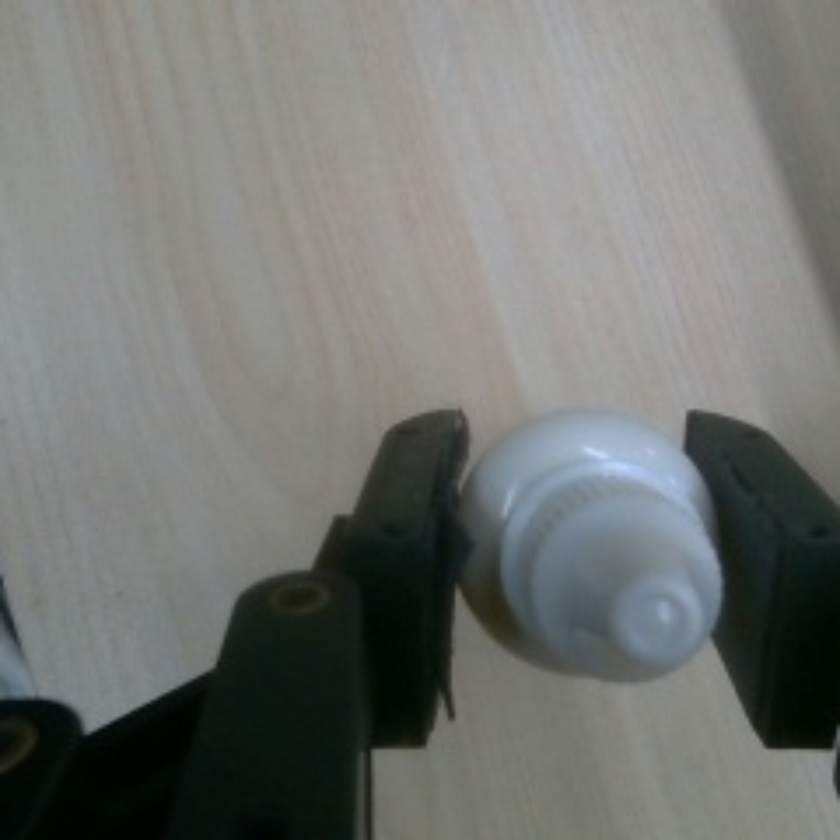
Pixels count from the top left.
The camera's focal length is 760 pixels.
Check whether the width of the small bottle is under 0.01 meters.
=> no
